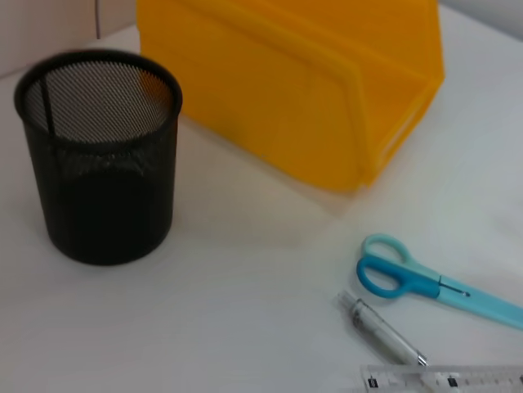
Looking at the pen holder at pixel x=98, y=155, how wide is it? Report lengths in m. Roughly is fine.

0.08m

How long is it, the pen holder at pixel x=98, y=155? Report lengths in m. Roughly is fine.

0.13m

